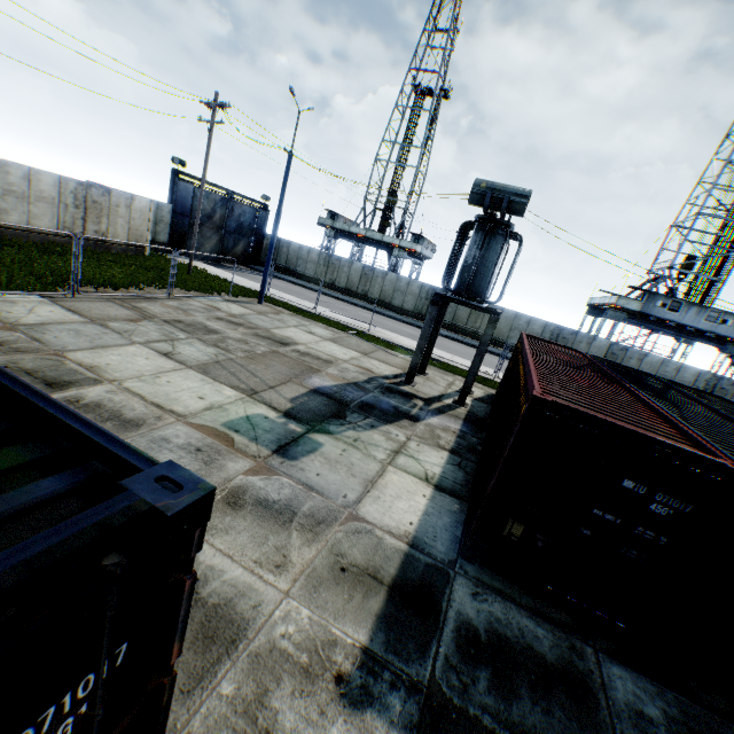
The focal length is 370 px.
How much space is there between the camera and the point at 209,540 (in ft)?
16.4

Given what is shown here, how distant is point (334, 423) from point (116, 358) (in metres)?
5.76

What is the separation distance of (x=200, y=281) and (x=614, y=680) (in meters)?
22.4

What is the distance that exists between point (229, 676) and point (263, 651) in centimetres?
38

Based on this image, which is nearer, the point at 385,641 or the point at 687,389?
the point at 385,641

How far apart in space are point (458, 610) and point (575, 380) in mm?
5676

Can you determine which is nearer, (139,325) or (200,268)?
(139,325)

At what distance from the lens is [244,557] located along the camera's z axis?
16.1 ft

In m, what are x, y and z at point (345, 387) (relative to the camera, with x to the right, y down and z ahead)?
(-0.70, 0.66, 12.09)

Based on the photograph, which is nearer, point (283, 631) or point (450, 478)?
point (283, 631)

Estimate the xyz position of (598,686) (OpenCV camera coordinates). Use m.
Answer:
(2.90, 4.01, 4.61)

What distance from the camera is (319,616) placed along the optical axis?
4.43 metres

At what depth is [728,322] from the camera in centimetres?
2847

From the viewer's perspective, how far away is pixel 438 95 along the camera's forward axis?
4472 centimetres

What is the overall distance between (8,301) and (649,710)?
1649 cm

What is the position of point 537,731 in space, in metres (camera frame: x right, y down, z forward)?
(1.82, 3.89, 3.92)

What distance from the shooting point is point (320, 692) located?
369cm

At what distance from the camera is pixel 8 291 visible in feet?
35.8

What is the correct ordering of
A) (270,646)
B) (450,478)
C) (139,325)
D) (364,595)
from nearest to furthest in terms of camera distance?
(270,646) < (364,595) < (450,478) < (139,325)

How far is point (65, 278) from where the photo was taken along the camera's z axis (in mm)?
14273

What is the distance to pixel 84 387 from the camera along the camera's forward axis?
764 cm

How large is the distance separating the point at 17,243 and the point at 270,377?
48.0 feet

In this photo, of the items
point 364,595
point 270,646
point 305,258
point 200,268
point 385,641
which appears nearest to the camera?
point 270,646
